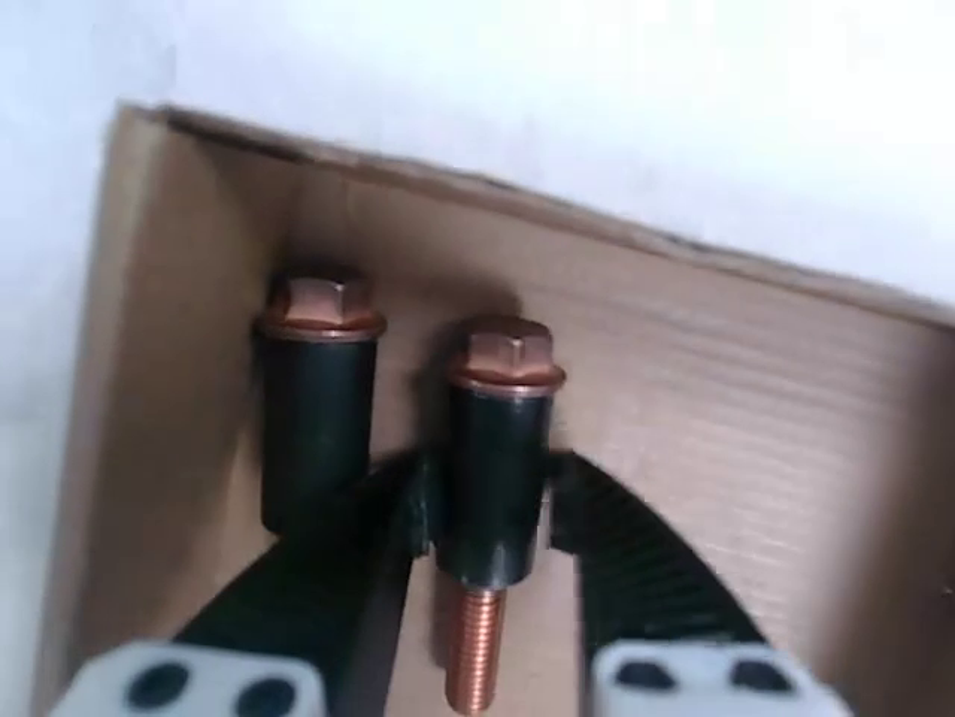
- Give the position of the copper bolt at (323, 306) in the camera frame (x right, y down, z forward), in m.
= (-0.026, -0.008, 0.103)
